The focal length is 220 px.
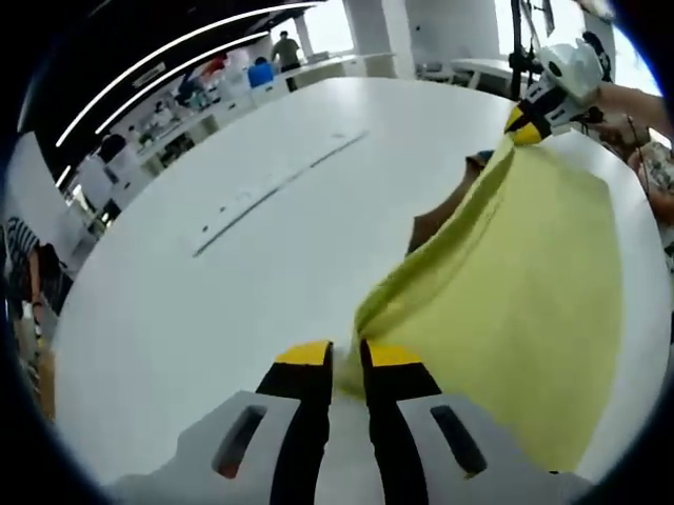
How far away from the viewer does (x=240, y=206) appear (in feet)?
0.818

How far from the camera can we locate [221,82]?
4.641ft

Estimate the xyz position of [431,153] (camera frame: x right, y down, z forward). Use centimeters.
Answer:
(10.4, -11.7, 24.3)

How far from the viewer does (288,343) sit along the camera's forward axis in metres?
0.138

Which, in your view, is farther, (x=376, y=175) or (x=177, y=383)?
(x=376, y=175)

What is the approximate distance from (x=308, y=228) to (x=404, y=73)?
386.5 cm

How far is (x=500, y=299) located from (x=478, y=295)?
17mm

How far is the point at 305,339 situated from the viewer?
0.138 m

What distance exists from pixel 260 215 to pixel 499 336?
0.802 ft

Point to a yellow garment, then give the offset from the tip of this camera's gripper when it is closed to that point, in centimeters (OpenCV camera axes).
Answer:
(516, 294), offset (12.2, -1.8, -0.3)

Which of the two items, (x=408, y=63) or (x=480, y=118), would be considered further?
(x=408, y=63)

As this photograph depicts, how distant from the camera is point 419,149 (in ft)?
0.825

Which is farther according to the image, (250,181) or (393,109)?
(393,109)

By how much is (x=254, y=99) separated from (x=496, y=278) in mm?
2248

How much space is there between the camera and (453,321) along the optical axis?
12.5 cm

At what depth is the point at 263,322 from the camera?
151 millimetres

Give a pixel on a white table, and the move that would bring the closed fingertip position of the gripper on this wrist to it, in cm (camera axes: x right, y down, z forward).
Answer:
[211,306], offset (-11.8, 0.2, 4.4)

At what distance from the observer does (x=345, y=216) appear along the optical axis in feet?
0.657

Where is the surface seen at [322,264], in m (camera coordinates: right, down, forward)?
(-0.019, 0.013, 0.173)
